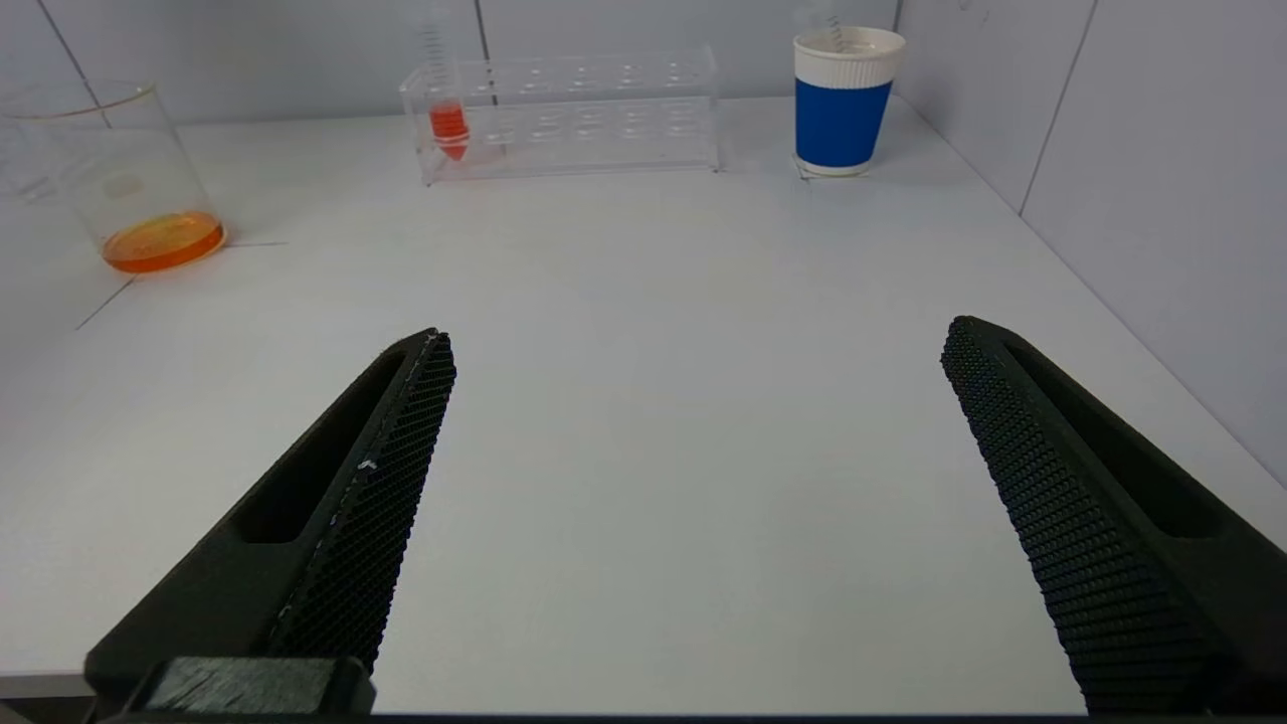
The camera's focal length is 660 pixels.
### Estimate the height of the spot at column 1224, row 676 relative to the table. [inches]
About 5.9 in.

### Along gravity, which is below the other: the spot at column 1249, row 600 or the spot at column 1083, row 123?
The spot at column 1083, row 123.

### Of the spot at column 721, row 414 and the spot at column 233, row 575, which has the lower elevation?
The spot at column 721, row 414.

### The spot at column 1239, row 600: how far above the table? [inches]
About 6.0 in.

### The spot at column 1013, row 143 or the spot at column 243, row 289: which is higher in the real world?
The spot at column 1013, row 143.

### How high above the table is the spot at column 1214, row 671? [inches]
About 5.9 in.

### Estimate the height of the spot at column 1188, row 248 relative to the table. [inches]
About 2.1 in.

